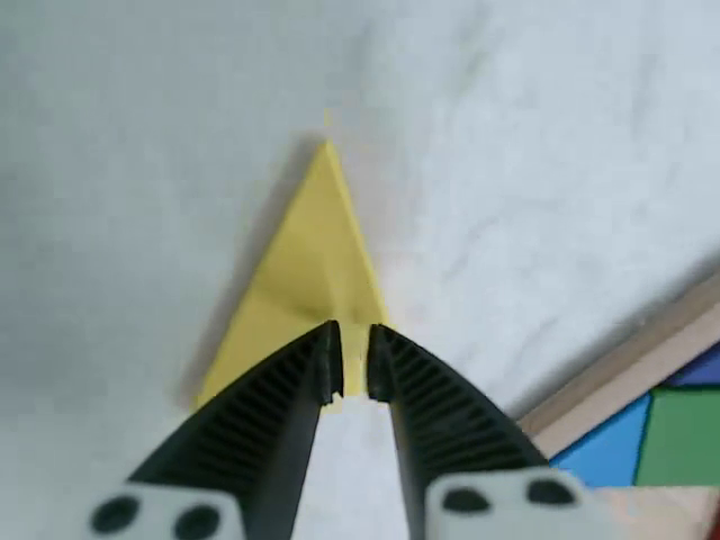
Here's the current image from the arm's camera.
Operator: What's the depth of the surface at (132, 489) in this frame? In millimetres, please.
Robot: 75
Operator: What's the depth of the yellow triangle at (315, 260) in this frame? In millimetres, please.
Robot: 136
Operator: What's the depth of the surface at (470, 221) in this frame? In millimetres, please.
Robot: 132
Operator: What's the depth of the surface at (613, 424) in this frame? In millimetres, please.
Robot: 142
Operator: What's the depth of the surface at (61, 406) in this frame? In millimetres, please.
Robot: 158
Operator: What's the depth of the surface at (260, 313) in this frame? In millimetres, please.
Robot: 143
